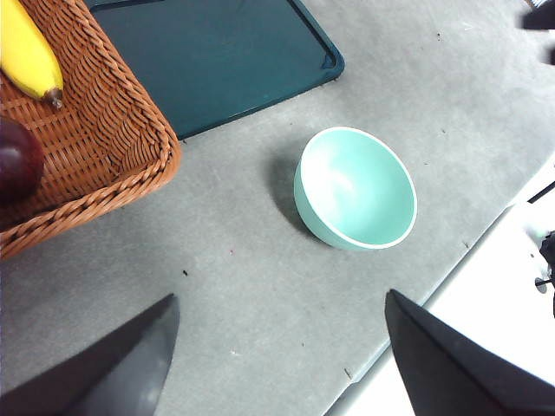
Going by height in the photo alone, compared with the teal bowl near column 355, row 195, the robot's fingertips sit lower.
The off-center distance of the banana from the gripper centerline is 18.0 cm left.
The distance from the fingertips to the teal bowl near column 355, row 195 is 30.8 cm.
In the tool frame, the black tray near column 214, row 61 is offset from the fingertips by 7.3 cm left, 7.1 cm up and 33.0 cm forward.
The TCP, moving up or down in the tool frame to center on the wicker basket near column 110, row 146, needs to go 0.8 cm up.
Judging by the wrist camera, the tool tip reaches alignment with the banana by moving up.
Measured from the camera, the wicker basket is 31.0 cm away.
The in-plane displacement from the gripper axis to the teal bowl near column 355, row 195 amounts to 7.5 cm right and 6.2 cm down.
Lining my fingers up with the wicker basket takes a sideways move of 13.7 cm left.
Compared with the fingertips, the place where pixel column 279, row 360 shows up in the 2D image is lower.
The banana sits 27.7 cm from the camera.
